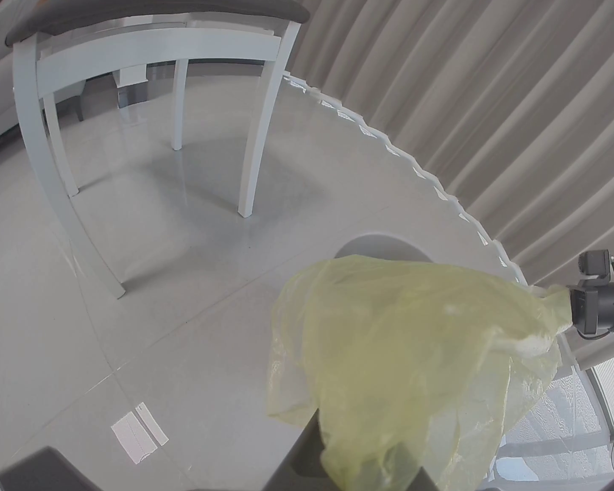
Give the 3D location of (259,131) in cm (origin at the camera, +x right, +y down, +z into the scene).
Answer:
(-9.6, -22.0, 40.9)

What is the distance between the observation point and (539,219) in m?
0.753

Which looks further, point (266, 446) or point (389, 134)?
point (389, 134)

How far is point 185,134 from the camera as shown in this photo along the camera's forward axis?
28.86 inches

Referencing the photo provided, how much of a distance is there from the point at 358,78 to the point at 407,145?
1.810ft

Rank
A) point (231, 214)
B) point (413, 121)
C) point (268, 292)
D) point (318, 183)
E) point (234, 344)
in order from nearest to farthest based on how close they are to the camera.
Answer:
point (234, 344) → point (268, 292) → point (231, 214) → point (318, 183) → point (413, 121)

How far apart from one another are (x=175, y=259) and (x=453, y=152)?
1.368m

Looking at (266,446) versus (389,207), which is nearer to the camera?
(266,446)

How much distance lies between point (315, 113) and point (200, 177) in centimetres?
91.2

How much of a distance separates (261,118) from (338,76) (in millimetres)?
1365

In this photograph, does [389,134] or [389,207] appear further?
[389,134]

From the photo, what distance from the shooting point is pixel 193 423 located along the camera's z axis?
26.8cm

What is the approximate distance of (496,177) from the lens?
86.3 cm

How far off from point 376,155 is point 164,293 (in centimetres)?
112.4

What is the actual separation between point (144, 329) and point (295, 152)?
0.762 metres

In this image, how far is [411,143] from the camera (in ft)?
3.908

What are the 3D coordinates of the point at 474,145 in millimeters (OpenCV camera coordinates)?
(857, -574, 920)

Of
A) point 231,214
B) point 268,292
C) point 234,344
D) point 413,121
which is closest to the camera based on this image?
point 234,344

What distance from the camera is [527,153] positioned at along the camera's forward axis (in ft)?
2.320

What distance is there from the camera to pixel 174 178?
1.920 ft

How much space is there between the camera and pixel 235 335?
15.17 inches

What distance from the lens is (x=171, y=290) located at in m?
0.401

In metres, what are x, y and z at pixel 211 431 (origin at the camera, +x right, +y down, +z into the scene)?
(-0.167, 0.288, 0.268)
